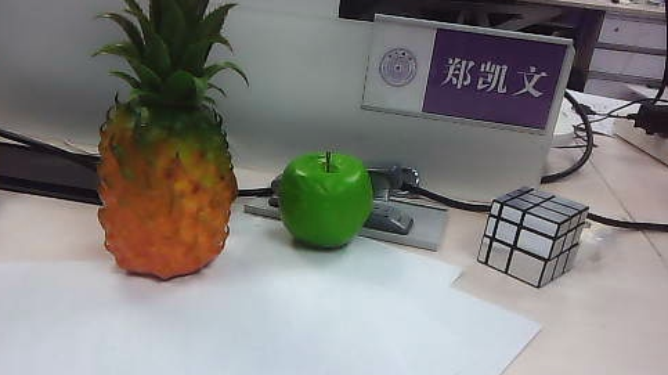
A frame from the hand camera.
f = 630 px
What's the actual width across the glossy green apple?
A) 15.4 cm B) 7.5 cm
B)
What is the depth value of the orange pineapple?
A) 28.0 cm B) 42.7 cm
B)
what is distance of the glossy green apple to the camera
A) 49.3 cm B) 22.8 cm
A)
